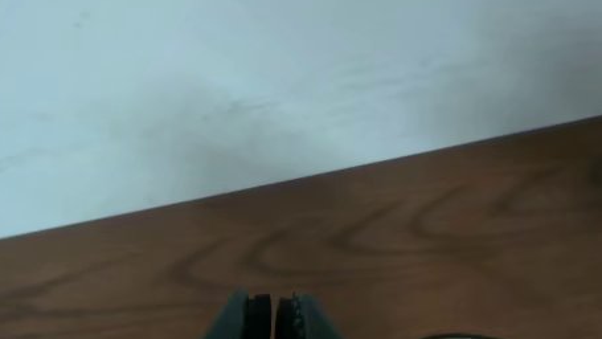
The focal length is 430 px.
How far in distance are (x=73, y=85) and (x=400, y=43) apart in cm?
32.4

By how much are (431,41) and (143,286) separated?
1.382 ft

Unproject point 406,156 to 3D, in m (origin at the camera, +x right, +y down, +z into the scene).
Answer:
(0.143, -0.017, 0.598)

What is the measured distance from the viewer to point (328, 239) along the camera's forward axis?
1.727 ft

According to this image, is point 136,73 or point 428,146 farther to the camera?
point 428,146

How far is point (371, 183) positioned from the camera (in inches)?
22.61

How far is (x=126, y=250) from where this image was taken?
1.730 ft

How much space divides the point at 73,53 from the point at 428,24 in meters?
0.336

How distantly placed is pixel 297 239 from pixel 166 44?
0.273m

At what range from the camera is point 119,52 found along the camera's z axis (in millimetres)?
377

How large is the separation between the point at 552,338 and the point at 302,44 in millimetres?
385

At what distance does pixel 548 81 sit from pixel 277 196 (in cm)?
36.3

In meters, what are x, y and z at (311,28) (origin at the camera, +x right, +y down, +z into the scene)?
(0.009, -0.132, 0.403)

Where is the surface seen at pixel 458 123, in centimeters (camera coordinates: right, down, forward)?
(20.2, -5.9, 56.6)

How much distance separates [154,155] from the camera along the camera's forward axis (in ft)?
1.601

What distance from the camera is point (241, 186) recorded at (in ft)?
1.868

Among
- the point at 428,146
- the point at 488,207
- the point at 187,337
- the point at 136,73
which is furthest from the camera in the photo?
the point at 428,146

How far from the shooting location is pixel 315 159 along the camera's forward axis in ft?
1.838

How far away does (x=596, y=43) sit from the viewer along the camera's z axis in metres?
0.506

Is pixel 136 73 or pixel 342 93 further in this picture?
pixel 342 93

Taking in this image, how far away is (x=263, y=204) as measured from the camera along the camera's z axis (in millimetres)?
561

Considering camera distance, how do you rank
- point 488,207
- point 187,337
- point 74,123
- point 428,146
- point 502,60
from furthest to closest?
point 428,146
point 488,207
point 502,60
point 187,337
point 74,123

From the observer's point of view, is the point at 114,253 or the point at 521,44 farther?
the point at 114,253
